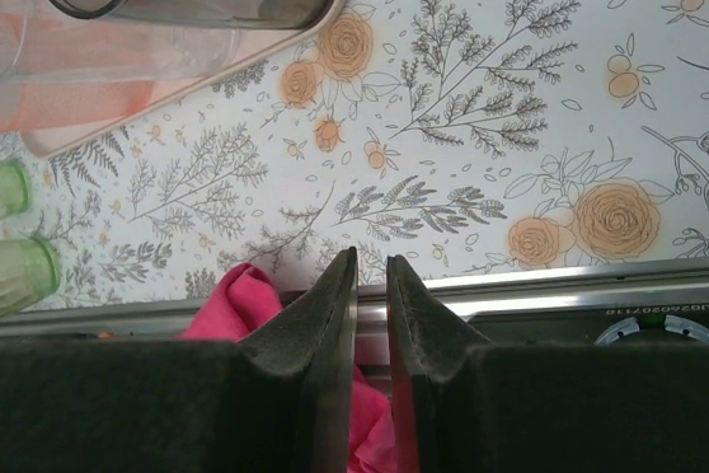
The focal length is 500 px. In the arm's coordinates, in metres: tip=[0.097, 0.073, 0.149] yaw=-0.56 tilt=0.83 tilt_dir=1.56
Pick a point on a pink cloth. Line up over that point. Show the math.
Pink cloth: pixel (243, 301)
Where the gripper would land: (505, 194)
Gap right in the picture ≈ -0.154 m
Gap up in the picture ≈ -0.078 m
Picture right, in the arm's axes = (cos(yaw), sin(yaw)) = (cos(-0.56), sin(-0.56)) = (0.847, -0.531)
Picture up, in the arm's axes = (-sin(yaw), cos(yaw)) = (0.531, 0.847)
Move = gap right × picture right + gap up × picture up = -0.154 × (0.847, -0.531) + (-0.078) × (0.531, 0.847) = (-0.172, 0.016) m
New position = tip + move = (0.097, 0.073) + (-0.172, 0.016) = (-0.075, 0.089) m
Length of the move = √((-0.172)² + 0.016²) = 0.173 m
Lined up already (within 0.02 m)? 0.173 ≥ 0.02, so no
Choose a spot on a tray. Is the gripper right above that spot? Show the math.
Tray: pixel (252, 51)
Where the gripper would land: (505, 194)
Gap right in the picture ≈ -0.172 m
Gap up in the picture ≈ 0.082 m
Picture right, in the arm's axes = (cos(yaw), sin(yaw)) = (cos(-0.56), sin(-0.56)) = (0.847, -0.531)
Picture up, in the arm's axes = (-sin(yaw), cos(yaw)) = (0.531, 0.847)
Move = gap right × picture right + gap up × picture up = -0.172 × (0.847, -0.531) + 0.082 × (0.531, 0.847) = (-0.102, 0.161) m
New position = tip + move = (0.097, 0.073) + (-0.102, 0.161) = (-0.005, 0.234) m
Length of the move = √((-0.102)² + 0.161²) = 0.191 m
Lined up (within 0.02 m)? 0.191 ≥ 0.02, so no
